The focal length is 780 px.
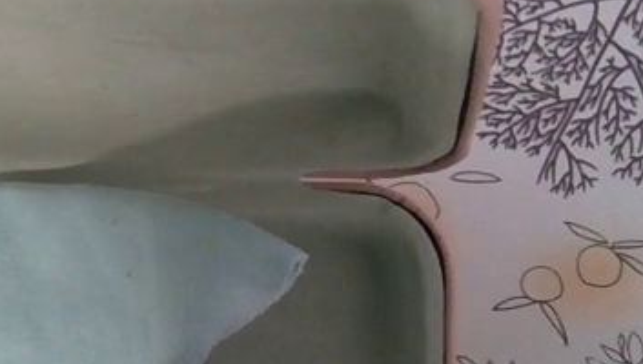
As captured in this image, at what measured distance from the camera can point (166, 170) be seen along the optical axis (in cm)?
11.8

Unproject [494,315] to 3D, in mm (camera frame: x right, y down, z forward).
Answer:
(27, 21, 133)

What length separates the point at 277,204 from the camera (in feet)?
0.399

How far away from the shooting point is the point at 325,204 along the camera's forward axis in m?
0.121

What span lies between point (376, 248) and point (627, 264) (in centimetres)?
4.0

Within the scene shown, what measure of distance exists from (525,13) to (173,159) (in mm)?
65

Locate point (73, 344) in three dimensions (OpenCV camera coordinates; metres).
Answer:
(-0.036, 0.024, 0.110)

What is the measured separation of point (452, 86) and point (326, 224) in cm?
4.5

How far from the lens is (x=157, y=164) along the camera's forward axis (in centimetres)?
11.7

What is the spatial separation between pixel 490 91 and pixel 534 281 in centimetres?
3.1

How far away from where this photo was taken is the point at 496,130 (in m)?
0.136

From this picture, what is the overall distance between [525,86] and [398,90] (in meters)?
0.054

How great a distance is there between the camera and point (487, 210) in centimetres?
13.5

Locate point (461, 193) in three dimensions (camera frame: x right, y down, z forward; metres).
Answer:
(0.022, 0.002, 0.135)

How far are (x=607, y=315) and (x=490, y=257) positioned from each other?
0.062ft

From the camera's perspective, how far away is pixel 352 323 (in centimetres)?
12.8

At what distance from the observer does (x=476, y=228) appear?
13.4cm

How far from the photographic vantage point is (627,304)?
0.431 ft
